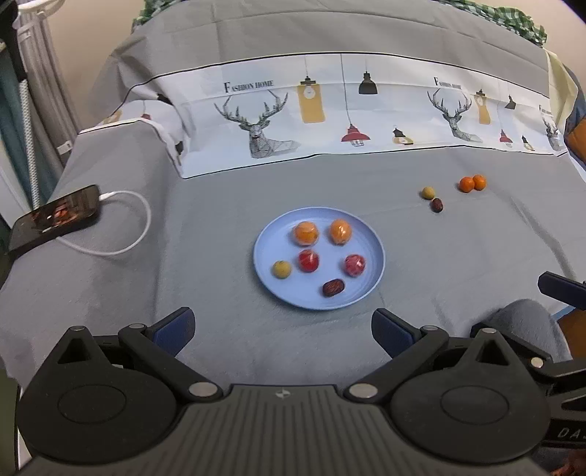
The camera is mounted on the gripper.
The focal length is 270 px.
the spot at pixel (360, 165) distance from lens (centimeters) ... 58.7
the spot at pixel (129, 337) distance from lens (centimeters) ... 8.3
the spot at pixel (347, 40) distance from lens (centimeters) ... 55.9
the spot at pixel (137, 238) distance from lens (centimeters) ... 33.2
